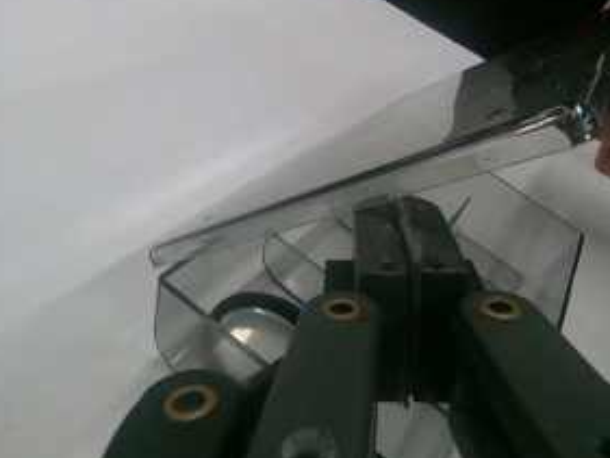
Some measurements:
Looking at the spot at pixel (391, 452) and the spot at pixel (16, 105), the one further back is the spot at pixel (16, 105).
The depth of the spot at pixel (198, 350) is 15.3 centimetres.
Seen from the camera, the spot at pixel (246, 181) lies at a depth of 25.6 centimetres.
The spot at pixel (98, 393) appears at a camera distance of 16.1 centimetres.
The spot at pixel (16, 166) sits 21.8 centimetres from the camera.
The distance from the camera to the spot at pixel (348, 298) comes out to 7.7 centimetres.
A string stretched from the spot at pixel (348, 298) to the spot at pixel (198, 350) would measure 9.0 centimetres.
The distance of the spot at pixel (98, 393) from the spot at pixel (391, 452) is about 10.4 centimetres.
